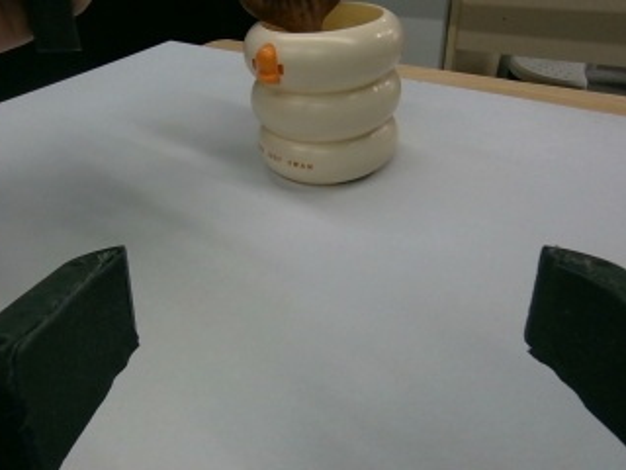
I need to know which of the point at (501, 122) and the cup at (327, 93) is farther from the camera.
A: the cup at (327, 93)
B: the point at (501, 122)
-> B
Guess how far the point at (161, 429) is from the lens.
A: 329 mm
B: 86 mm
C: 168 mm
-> C
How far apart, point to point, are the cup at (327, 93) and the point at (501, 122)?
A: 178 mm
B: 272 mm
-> A
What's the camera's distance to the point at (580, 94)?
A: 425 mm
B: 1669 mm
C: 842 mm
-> A
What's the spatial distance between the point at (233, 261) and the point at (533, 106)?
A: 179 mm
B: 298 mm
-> B
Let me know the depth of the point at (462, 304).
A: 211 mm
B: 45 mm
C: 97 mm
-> A
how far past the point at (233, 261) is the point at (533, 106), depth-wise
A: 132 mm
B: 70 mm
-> A
